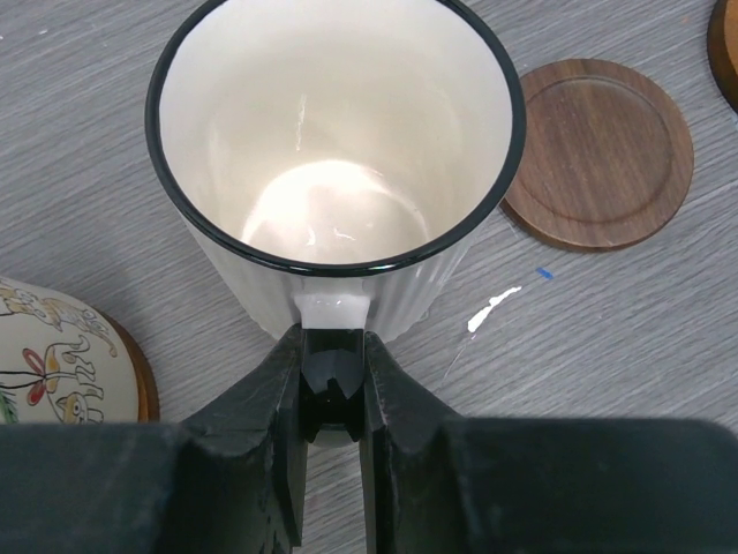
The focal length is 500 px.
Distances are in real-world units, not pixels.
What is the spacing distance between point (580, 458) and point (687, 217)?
23.1cm

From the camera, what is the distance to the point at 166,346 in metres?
0.212

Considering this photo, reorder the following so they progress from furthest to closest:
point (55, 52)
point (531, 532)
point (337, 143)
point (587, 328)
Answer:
1. point (55, 52)
2. point (587, 328)
3. point (337, 143)
4. point (531, 532)

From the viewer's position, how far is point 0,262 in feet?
0.719

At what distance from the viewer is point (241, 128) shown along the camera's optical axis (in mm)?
146

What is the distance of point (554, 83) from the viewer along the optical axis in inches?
8.99

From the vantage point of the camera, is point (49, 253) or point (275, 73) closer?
point (275, 73)

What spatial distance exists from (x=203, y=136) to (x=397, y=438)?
0.320 ft

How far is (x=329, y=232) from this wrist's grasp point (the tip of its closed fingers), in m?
0.040

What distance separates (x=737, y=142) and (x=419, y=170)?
6.50 inches

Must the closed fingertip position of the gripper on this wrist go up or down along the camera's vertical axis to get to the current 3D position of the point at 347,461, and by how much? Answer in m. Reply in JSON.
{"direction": "down", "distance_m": 0.056}

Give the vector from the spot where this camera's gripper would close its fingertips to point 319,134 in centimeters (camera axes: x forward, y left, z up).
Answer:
(1.5, 0.6, 6.7)

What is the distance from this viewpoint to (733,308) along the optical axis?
0.216m

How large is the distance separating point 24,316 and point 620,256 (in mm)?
226

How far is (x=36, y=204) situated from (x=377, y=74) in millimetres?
177

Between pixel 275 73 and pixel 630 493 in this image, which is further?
pixel 275 73

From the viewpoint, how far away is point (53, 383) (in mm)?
141

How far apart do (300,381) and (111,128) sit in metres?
0.189

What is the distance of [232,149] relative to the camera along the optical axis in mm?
145

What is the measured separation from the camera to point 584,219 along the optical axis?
21.6cm

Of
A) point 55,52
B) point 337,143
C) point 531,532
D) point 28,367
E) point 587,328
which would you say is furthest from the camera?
point 55,52

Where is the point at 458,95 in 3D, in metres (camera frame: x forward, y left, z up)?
(0.137, -0.024, 0.049)

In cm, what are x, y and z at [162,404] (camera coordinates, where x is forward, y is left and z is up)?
(20.8, 8.9, -5.4)

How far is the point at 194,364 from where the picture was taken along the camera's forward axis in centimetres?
21.1

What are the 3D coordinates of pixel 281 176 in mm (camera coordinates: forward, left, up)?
(166, 29, 34)

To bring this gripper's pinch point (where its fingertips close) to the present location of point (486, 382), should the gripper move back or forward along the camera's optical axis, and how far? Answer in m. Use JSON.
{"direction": "forward", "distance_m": 0.061}

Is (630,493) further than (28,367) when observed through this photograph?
No
